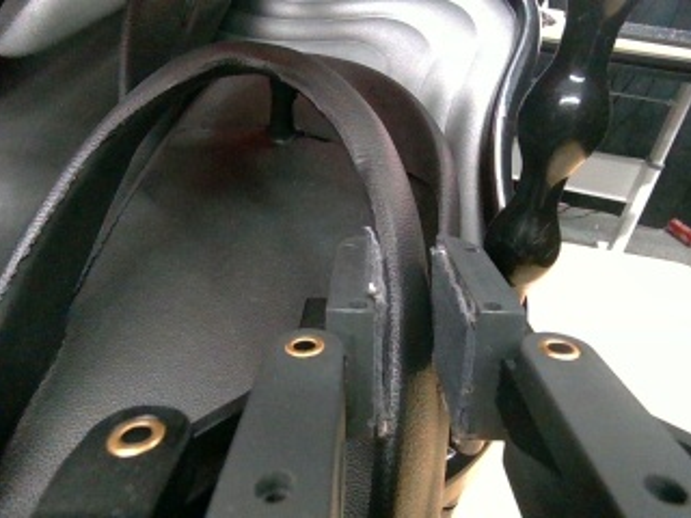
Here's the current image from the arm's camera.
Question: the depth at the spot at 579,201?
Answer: 157.5cm

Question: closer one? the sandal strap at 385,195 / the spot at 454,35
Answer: the sandal strap at 385,195

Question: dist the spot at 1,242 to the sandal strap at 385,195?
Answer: 14.3cm

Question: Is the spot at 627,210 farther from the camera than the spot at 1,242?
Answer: yes

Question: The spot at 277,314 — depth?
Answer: 13.9cm

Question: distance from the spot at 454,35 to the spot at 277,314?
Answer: 18.7cm

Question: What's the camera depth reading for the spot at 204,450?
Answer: 6.3cm

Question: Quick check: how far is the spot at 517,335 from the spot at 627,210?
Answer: 172.7cm

